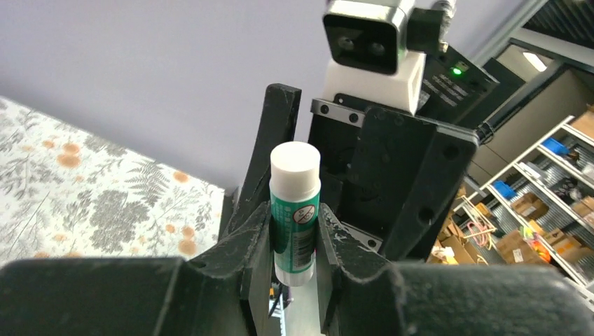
Operator: Figure out the depth difference between the spot at pixel (202, 149) and the closer spot at pixel (80, 245)
Robot: approximately 29.8 centimetres
Operator: The spot at pixel (272, 85) — depth?
Robot: approximately 18.7 centimetres
Operator: How far is the spot at pixel (239, 298) from where the picture was taken?
Robot: approximately 6.0 centimetres
Operator: Can you tell how far the spot at pixel (157, 211) is from the camera?
Robot: approximately 66.1 centimetres
Operator: Which is more close to camera, the spot at pixel (73, 171) or the spot at pixel (172, 117)?
Robot: the spot at pixel (73, 171)
Operator: How far is the spot at pixel (80, 245) from the spot at pixel (239, 298)?
Robot: approximately 59.1 centimetres
